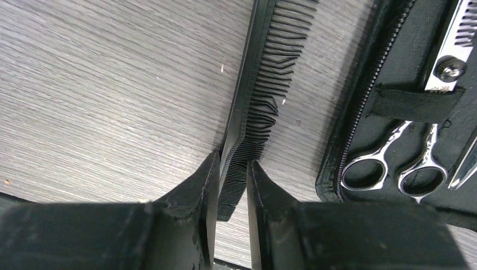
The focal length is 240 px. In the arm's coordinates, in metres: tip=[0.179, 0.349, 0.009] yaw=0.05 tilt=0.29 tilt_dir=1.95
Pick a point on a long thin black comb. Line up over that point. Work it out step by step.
Long thin black comb: pixel (280, 19)
Spot straight below the gripper: (234, 163)
Gap right in the image ~ 0.020 m
Gap up in the image ~ 0.081 m
Image right, in the arm's axes = (cos(yaw), sin(yaw)) = (cos(0.05), sin(0.05)) = (0.999, 0.050)
Image up, in the arm's axes = (-sin(yaw), cos(yaw)) = (-0.050, 0.999)
Move = gap right * image right + gap up * image up = 0.020 * (0.999, 0.050) + 0.081 * (-0.050, 0.999) = (0.016, 0.082) m
New position = tip + move = (0.179, 0.349) + (0.016, 0.082) = (0.195, 0.431) m
Distance to move = sqrt(0.016**2 + 0.082**2) = 0.084 m
Already lined up (within 0.02 m)? 0.084 >= 0.02, so no
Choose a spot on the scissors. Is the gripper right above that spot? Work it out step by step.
Scissors: pixel (446, 66)
Spot straight below the gripper: (234, 163)
Gap right in the image ~ 0.084 m
Gap up in the image ~ 0.069 m
Image right, in the arm's axes = (cos(yaw), sin(yaw)) = (cos(0.05), sin(0.05)) = (0.999, 0.050)
Image up, in the arm's axes = (-sin(yaw), cos(yaw)) = (-0.050, 0.999)
Move = gap right * image right + gap up * image up = 0.084 * (0.999, 0.050) + 0.069 * (-0.050, 0.999) = (0.080, 0.073) m
New position = tip + move = (0.179, 0.349) + (0.080, 0.073) = (0.259, 0.422) m
Distance to move = sqrt(0.080**2 + 0.073**2) = 0.108 m
Lined up (within 0.02 m)? 0.108 >= 0.02, so no
